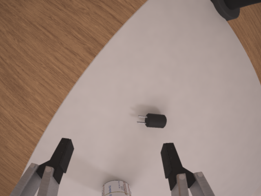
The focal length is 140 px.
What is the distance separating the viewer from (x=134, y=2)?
41.61 inches

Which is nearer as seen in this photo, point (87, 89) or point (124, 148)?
point (87, 89)

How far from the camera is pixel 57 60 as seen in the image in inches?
42.30

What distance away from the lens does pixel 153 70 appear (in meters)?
0.26

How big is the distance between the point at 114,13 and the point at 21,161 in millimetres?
1904

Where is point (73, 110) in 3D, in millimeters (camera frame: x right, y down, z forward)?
(-109, 23, 255)

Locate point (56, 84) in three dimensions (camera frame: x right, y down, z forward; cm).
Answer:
(-64.9, -11.7, 112.0)

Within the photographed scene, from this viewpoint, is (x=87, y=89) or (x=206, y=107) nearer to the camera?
(x=87, y=89)

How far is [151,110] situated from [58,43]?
1.12m

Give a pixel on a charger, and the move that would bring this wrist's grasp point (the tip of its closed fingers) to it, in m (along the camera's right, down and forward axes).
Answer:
(154, 120), offset (0.057, -0.002, 0.136)

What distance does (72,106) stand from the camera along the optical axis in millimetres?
253

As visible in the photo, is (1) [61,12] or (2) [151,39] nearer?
(2) [151,39]

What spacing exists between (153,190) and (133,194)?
0.192 feet

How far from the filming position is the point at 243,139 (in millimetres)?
358

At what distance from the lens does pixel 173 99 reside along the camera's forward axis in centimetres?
28.1

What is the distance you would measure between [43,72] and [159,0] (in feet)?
3.88

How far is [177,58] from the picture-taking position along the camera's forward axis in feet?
0.86

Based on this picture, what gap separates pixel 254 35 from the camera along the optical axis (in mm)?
1316
